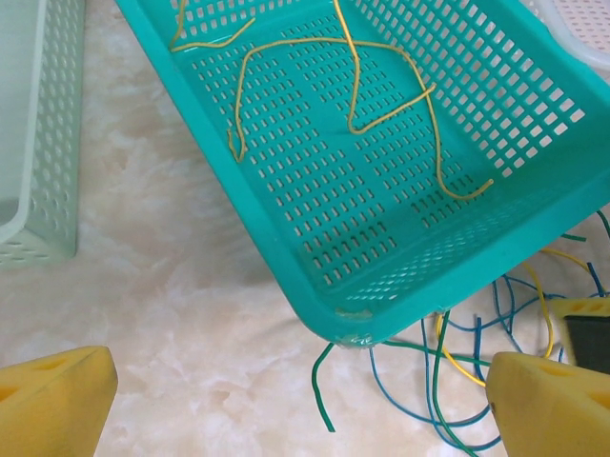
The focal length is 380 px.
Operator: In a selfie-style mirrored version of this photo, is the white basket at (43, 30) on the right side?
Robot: yes
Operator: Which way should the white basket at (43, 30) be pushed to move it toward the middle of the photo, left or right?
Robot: right
